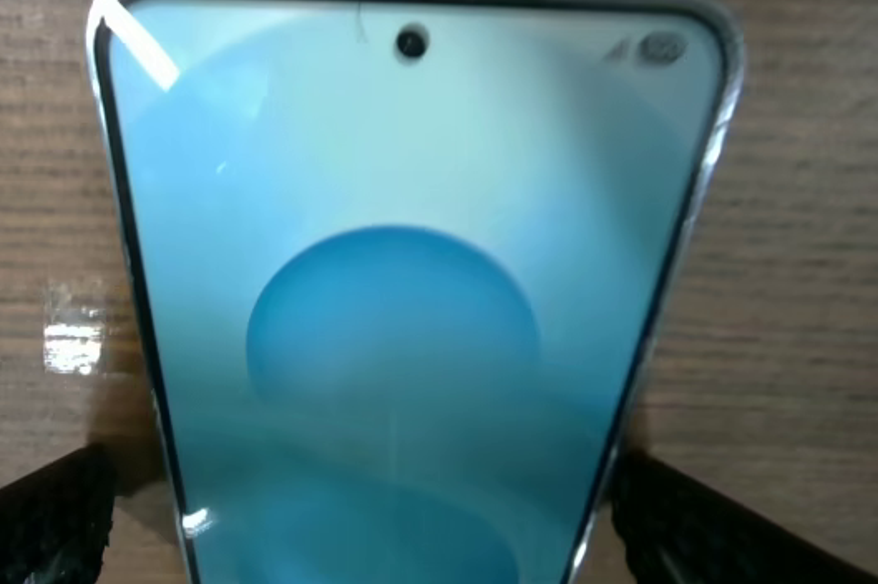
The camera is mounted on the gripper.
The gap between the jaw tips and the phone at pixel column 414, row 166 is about 6 cm.
